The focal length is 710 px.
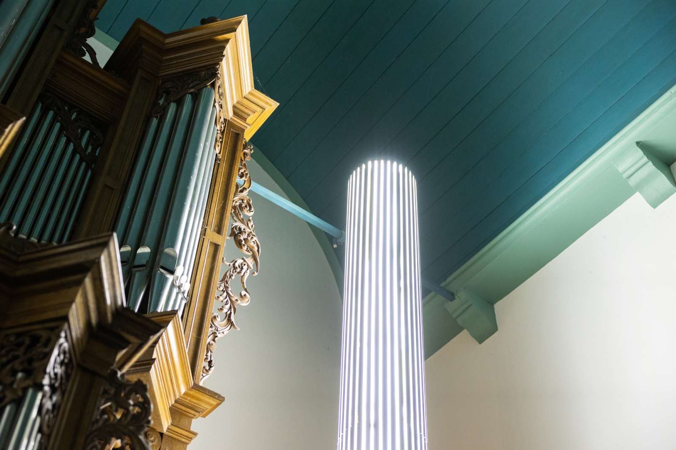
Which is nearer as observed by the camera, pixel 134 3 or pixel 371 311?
pixel 371 311

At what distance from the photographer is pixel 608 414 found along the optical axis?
14.1 ft

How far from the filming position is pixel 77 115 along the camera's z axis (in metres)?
3.78

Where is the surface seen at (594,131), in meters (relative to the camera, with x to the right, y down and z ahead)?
(1.81, -0.66, 4.99)

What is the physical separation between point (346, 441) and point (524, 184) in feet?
9.20

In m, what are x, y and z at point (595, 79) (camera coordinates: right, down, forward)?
(1.77, -0.99, 4.84)

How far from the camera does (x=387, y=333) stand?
3477mm

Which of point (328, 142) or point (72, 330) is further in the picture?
point (328, 142)

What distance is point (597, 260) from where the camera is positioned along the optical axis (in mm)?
4914

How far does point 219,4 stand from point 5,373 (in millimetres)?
4165

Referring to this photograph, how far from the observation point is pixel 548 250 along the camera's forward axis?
5.26 meters

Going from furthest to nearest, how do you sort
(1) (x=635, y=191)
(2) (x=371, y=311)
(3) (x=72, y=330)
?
(1) (x=635, y=191) > (2) (x=371, y=311) > (3) (x=72, y=330)

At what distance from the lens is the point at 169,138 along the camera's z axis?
12.2ft

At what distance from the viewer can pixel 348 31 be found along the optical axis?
5168 millimetres

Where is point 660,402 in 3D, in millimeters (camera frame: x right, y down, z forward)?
(1843, 1014, 4043)

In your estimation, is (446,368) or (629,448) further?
(446,368)

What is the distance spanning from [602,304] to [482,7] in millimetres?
2167

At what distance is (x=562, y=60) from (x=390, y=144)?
1.40 m

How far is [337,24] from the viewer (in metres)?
5.15

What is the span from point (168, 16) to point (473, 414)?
3.69 metres

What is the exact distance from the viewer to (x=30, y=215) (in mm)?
3088

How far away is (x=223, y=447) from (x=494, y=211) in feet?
8.62

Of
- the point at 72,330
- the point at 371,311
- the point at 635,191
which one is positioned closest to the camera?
the point at 72,330
